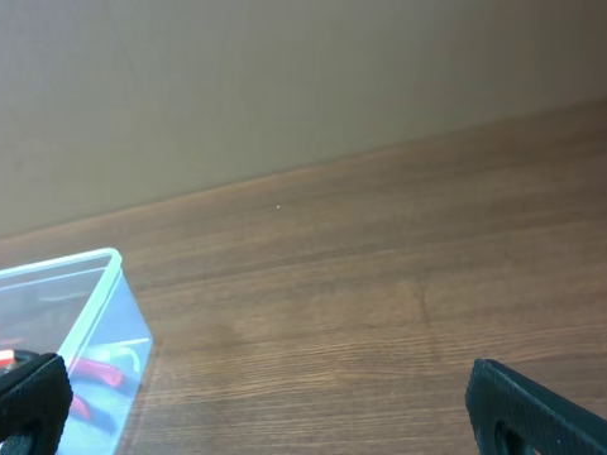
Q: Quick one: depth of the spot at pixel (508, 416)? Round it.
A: Approx. 3 in
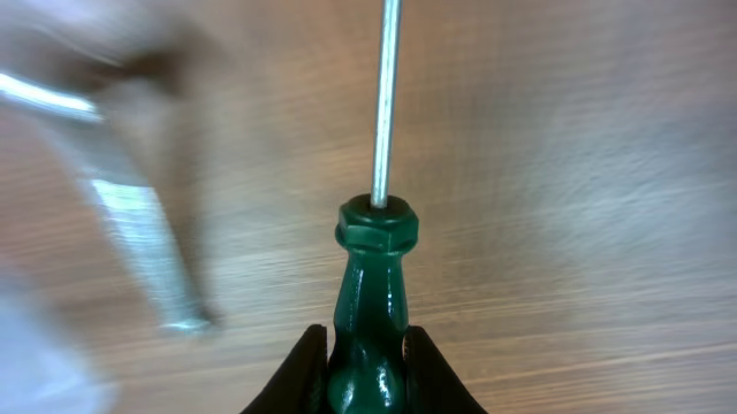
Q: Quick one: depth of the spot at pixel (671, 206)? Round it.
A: Approx. 5 in
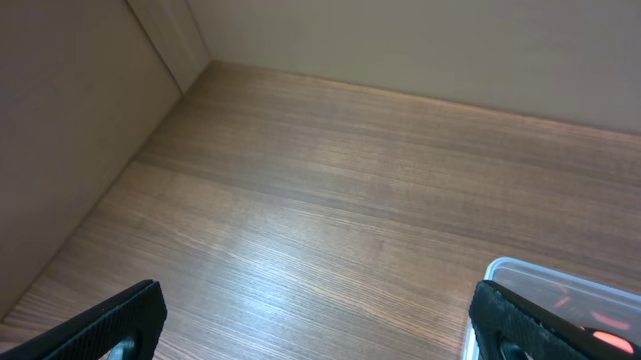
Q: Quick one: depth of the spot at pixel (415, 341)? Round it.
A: Approx. 15 in
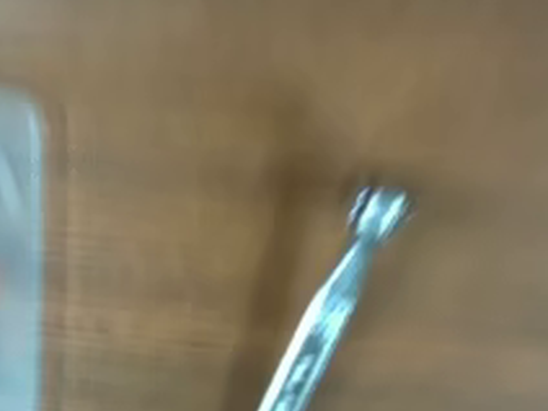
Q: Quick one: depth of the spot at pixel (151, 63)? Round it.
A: Approx. 9 in
